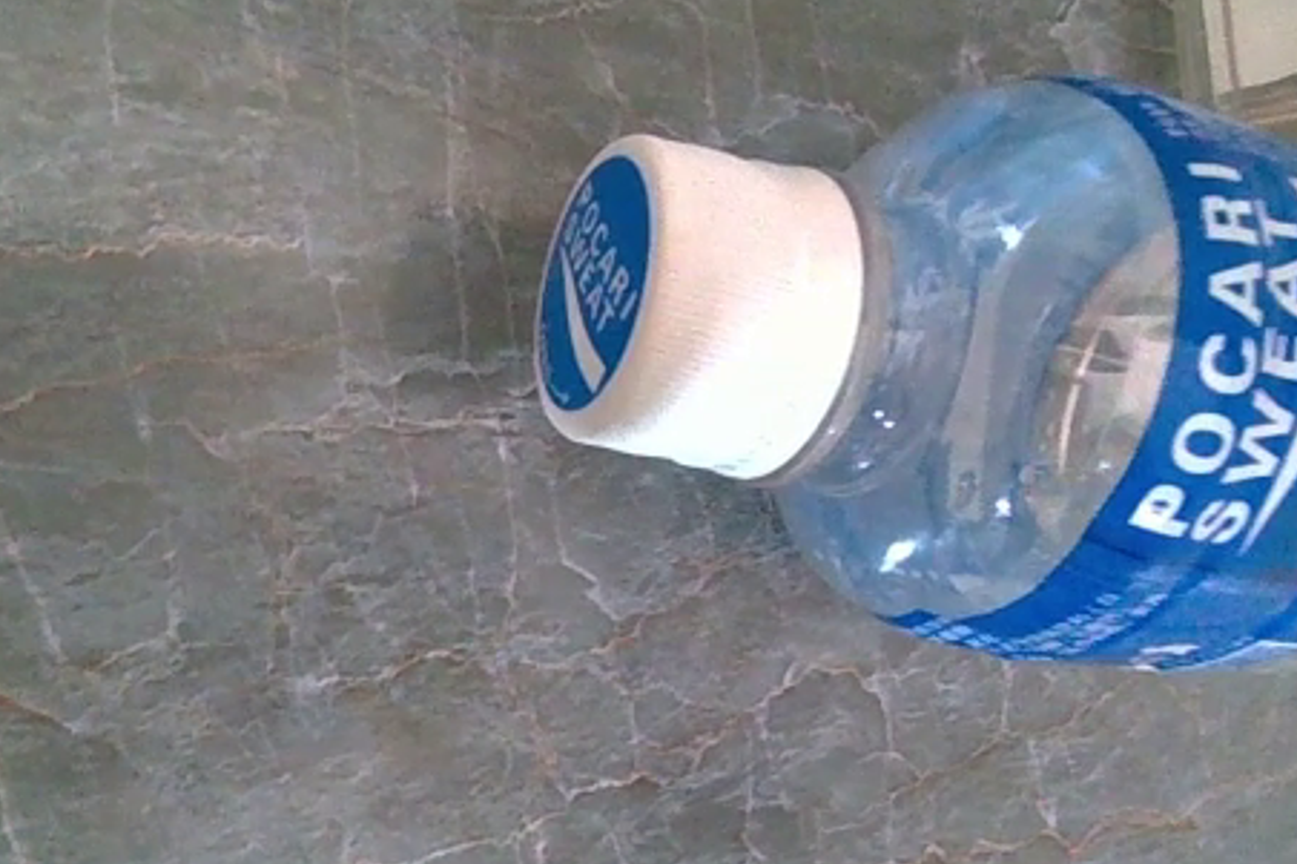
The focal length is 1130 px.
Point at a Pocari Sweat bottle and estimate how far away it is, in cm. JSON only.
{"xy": [1025, 374], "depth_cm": 10.6}
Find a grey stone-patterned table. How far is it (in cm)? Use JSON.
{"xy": [222, 572], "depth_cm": 13.0}
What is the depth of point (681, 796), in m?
0.16
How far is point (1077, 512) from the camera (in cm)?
10.3
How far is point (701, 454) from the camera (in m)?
0.11
